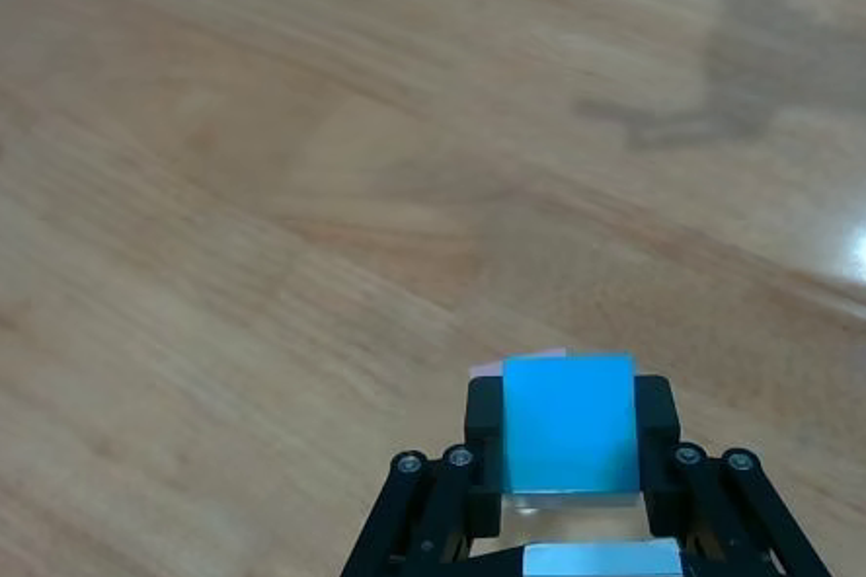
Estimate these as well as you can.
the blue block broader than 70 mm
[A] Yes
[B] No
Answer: [B]
